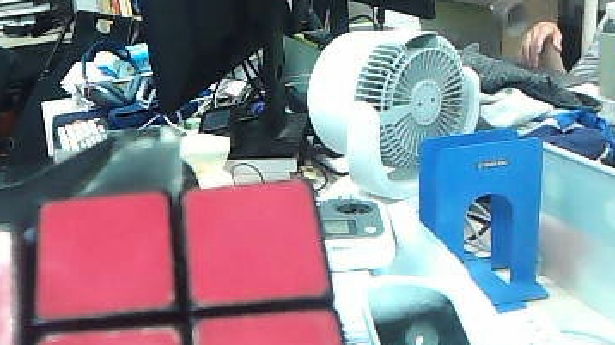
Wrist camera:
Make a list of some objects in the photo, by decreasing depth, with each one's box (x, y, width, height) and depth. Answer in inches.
white fan: [308, 29, 171, 170]; 42.1 in
blue bookend: [419, 129, 129, 182]; 37.0 in

